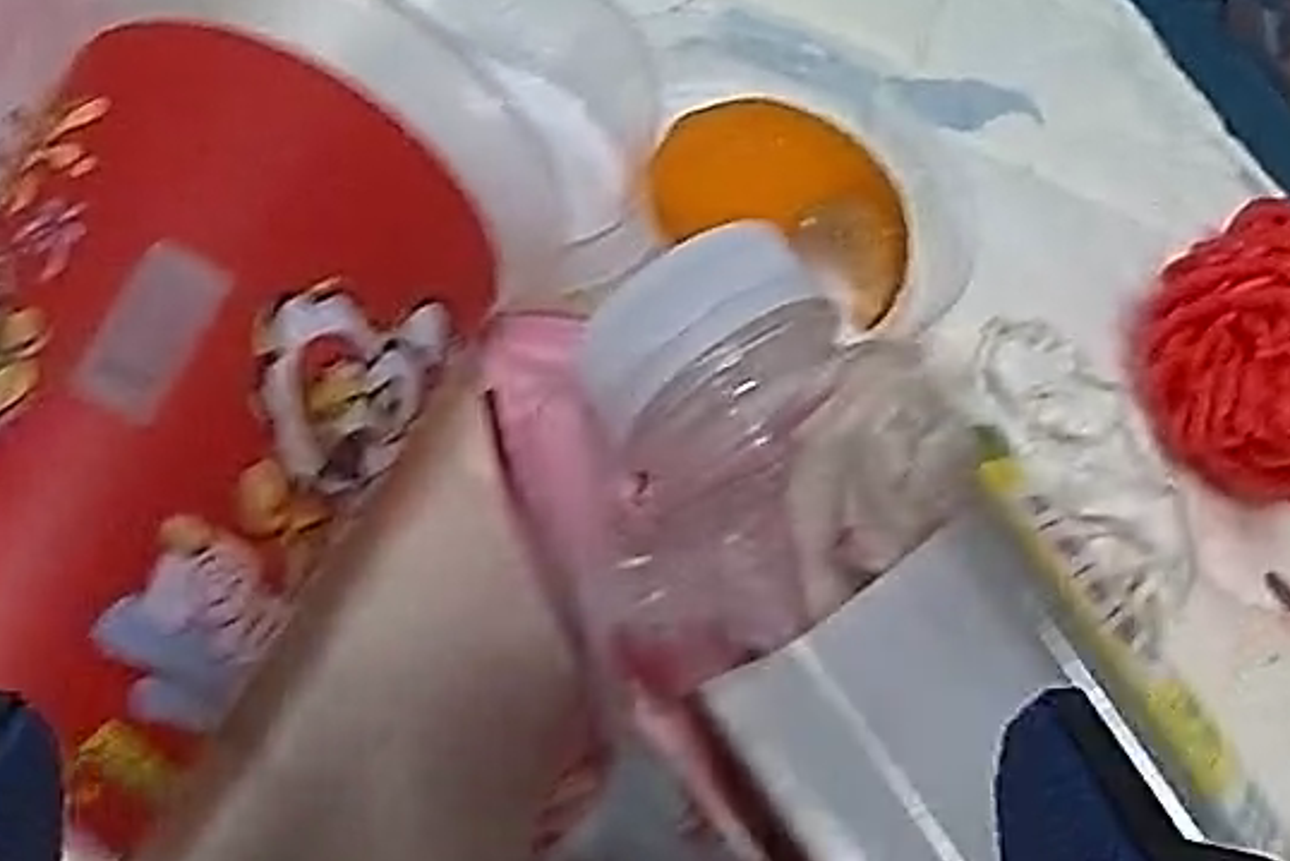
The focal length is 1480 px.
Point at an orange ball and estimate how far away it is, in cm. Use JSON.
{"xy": [739, 159], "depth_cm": 26.0}
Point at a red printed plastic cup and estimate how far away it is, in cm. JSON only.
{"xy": [260, 224], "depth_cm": 19.0}
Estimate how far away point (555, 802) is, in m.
0.205
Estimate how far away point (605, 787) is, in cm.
19.0
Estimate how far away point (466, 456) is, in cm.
25.9
